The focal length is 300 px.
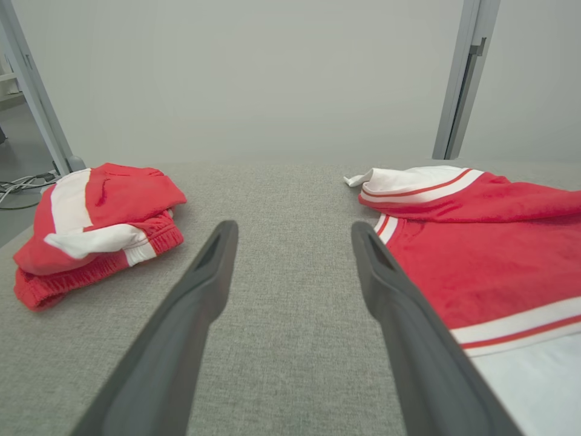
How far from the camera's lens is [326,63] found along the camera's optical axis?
61.1 centimetres

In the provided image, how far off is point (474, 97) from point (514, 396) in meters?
0.65

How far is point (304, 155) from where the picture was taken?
0.74 metres

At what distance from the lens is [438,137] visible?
2.186ft

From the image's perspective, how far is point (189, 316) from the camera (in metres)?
0.07

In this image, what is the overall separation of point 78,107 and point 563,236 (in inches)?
38.12

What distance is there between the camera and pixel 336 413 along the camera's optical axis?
0.16 m

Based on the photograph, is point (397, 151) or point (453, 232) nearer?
point (453, 232)

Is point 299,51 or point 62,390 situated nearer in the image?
point 62,390

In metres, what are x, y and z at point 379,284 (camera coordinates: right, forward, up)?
(0.023, 0.077, -0.018)

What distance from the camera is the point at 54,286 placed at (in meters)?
0.22

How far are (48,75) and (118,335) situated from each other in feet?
2.66

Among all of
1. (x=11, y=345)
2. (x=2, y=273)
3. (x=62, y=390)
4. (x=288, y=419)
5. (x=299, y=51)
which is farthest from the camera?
(x=299, y=51)

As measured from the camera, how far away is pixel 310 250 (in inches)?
10.06

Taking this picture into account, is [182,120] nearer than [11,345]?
No

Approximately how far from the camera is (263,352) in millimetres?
187

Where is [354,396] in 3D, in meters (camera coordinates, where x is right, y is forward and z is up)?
(0.036, 0.163, -0.099)

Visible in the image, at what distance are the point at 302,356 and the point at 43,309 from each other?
19.7 centimetres

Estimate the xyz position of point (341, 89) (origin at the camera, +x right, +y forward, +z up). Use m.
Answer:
(0.110, 0.636, 0.281)

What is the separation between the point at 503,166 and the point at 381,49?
35.3 centimetres

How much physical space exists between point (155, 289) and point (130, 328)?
0.112 ft

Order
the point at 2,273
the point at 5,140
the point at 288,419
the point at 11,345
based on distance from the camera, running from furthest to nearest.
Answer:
1. the point at 5,140
2. the point at 2,273
3. the point at 11,345
4. the point at 288,419

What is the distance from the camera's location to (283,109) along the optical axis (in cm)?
68.1
